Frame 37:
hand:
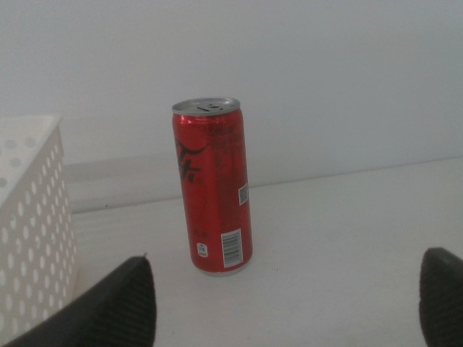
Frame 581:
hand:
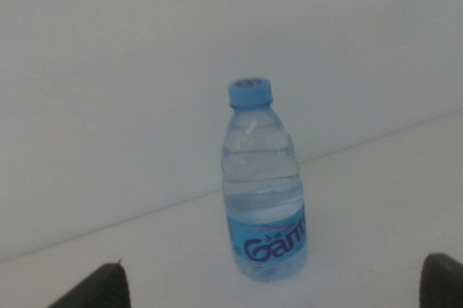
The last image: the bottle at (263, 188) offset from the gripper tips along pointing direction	23 cm
